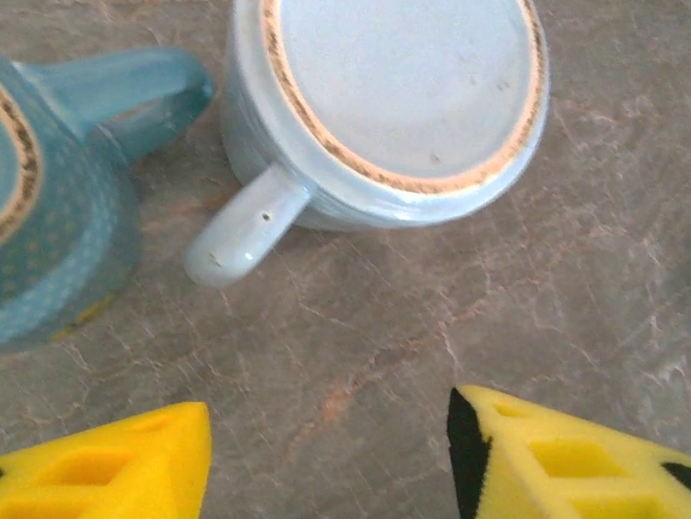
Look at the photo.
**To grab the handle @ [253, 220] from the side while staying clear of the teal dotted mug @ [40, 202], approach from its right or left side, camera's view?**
right

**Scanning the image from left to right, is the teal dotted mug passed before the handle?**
yes

